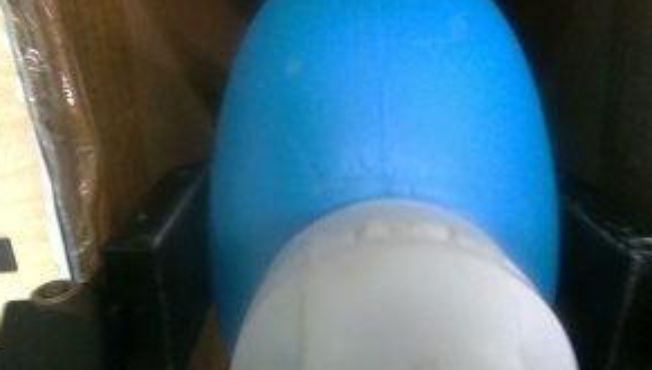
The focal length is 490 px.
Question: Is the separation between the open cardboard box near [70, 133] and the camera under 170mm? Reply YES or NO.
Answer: YES.

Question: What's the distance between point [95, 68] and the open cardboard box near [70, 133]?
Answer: ~13mm.

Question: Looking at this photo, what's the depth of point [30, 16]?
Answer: ~69mm.

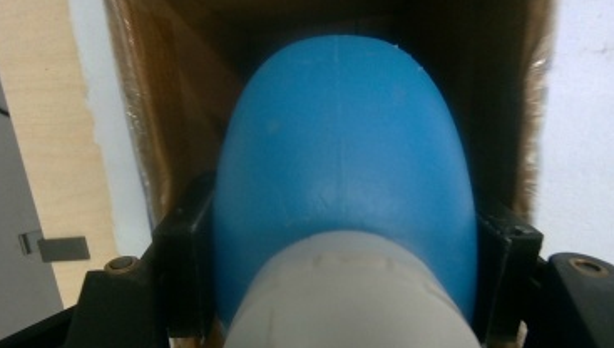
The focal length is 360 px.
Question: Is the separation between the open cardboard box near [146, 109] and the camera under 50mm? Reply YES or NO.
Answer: NO.

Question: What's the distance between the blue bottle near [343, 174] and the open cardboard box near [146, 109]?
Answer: ~58mm.

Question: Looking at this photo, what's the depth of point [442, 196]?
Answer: ~75mm.

